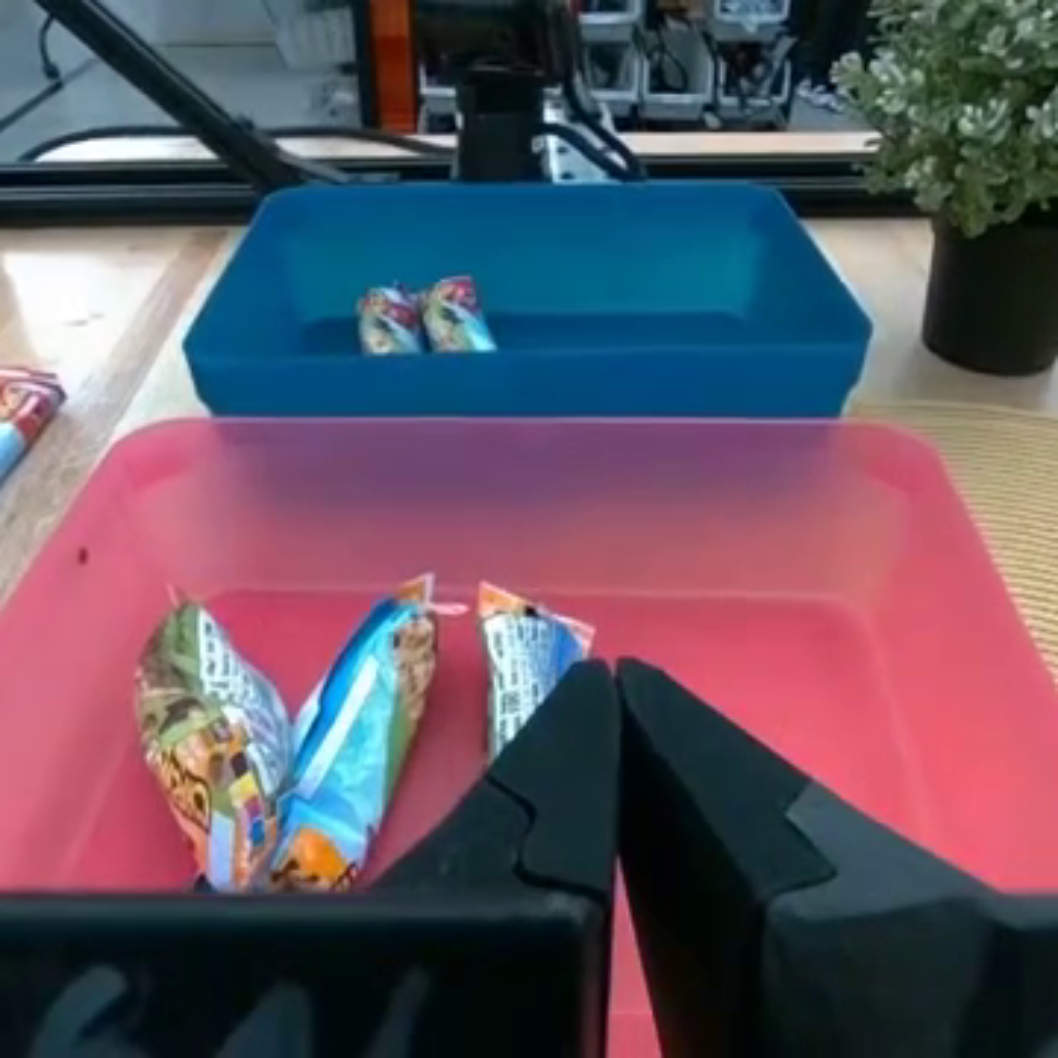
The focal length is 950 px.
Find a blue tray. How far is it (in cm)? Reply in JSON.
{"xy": [671, 307], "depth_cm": 50.4}
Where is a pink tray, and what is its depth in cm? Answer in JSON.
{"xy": [762, 553], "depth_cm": 31.8}
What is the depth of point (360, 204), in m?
0.475
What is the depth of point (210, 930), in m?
0.035
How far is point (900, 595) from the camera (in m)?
0.289
